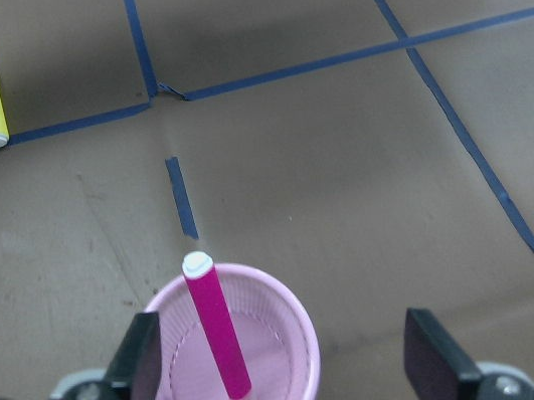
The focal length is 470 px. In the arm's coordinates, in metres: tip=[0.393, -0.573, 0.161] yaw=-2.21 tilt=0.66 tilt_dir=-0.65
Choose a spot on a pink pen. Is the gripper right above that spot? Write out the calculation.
Pink pen: at (200, 274)
Spot straight below the gripper: (266, 384)
Gap right in the picture ≈ -0.032 m
Gap up in the picture ≈ 0.035 m
Picture right, in the arm's axes = (cos(yaw), sin(yaw)) = (cos(-2.21), sin(-2.21)) = (-0.597, -0.803)
Picture up, in the arm's axes = (-sin(yaw), cos(yaw)) = (0.803, -0.597)
Move = gap right * picture right + gap up * picture up = -0.032 * (-0.597, -0.803) + 0.035 * (0.803, -0.597) = (0.047, 0.005) m
New position = tip + move = (0.393, -0.573) + (0.047, 0.005) = (0.440, -0.568) m
Length of the move = sqrt(0.047^2 + 0.005^2) = 0.047 m
Lined up (within 0.02 m)? 0.047 >= 0.02, so no
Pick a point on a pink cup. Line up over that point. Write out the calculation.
Pink cup: at (272, 324)
Spot straight below the gripper: (266, 384)
Gap right in the picture ≈ 0.004 m
Gap up in the picture ≈ 0.028 m
Picture right, in the arm's axes = (cos(yaw), sin(yaw)) = (cos(-2.21), sin(-2.21)) = (-0.597, -0.803)
Picture up, in the arm's axes = (-sin(yaw), cos(yaw)) = (0.803, -0.597)
Move = gap right * picture right + gap up * picture up = 0.004 * (-0.597, -0.803) + 0.028 * (0.803, -0.597) = (0.020, -0.020) m
New position = tip + move = (0.393, -0.573) + (0.020, -0.020) = (0.413, -0.593) m
Length of the move = sqrt(0.020^2 + (-0.020)^2) = 0.028 m
Lined up already (within 0.02 m)? 0.028 >= 0.02, so no
